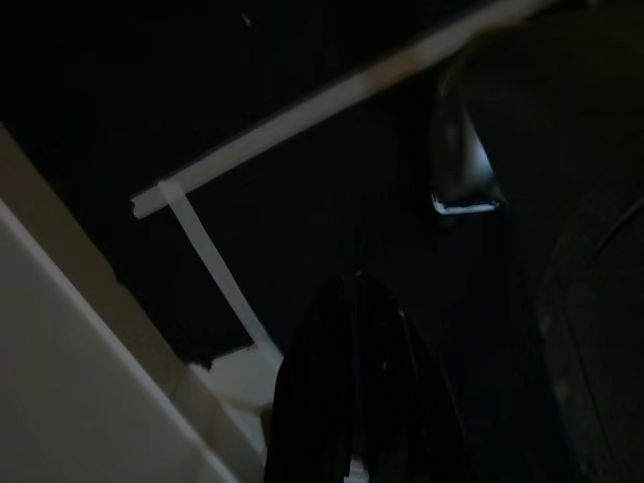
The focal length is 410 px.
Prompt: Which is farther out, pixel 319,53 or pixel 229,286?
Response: pixel 229,286

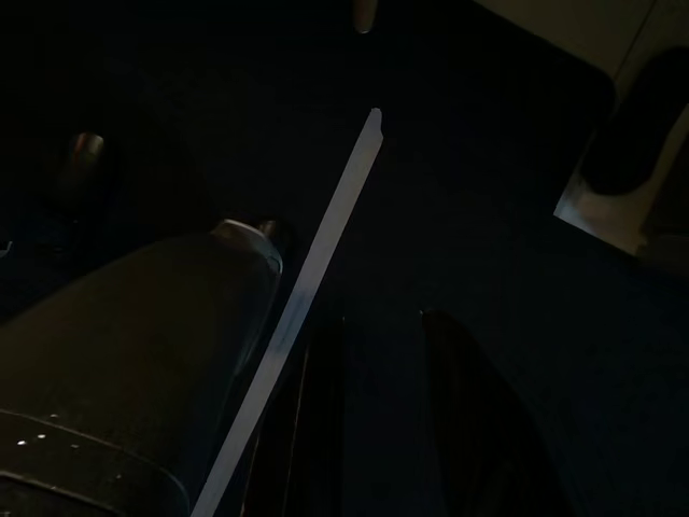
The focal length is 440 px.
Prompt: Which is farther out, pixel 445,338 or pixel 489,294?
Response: pixel 489,294

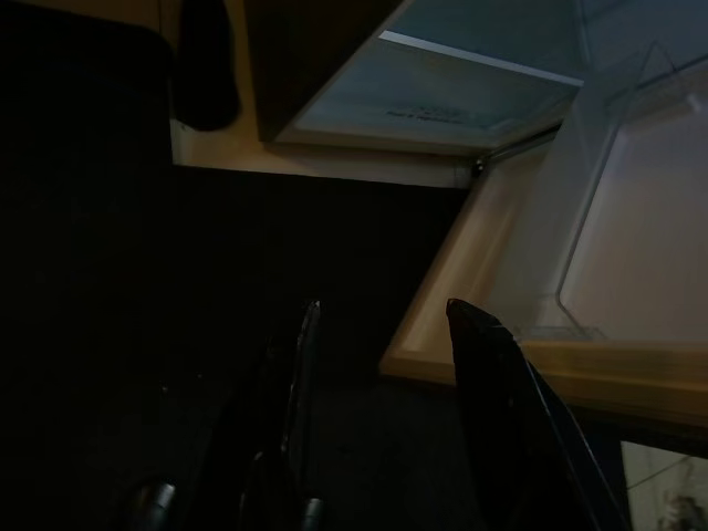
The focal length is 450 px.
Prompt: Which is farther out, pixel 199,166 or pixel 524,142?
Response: pixel 524,142

